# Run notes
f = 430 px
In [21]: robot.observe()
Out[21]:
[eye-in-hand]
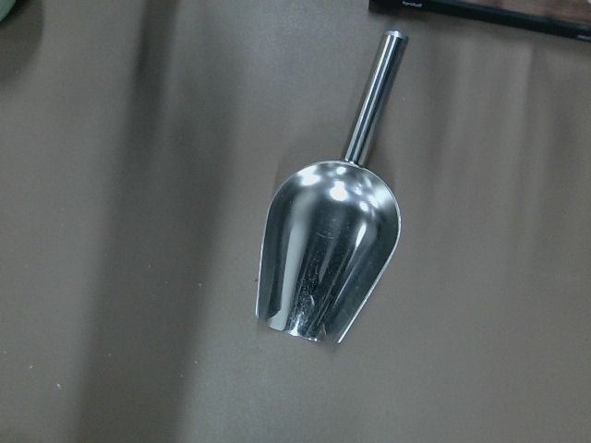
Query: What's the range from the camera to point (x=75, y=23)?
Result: It's roughly 33.9 cm from the lens.
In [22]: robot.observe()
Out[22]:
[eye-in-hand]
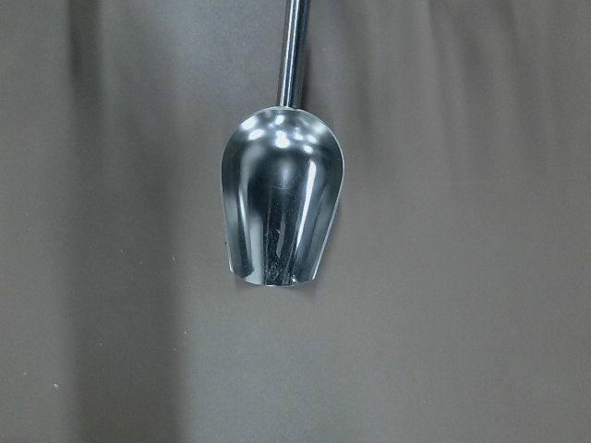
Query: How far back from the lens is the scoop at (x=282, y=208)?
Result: It's roughly 34.1 cm from the lens.
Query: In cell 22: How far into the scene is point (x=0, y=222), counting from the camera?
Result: Maybe 35.2 cm.
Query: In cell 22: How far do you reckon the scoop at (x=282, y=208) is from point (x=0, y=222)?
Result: Estimated: 23.4 cm.
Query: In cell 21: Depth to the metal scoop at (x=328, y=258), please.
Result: Maybe 31.9 cm.
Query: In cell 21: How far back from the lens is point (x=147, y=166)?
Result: About 34.4 cm.
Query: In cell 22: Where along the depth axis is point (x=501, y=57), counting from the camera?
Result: It's 39.1 cm away.
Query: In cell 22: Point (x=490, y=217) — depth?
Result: Close to 38.6 cm.
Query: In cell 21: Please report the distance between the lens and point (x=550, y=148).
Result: Roughly 35.1 cm from the viewpoint.
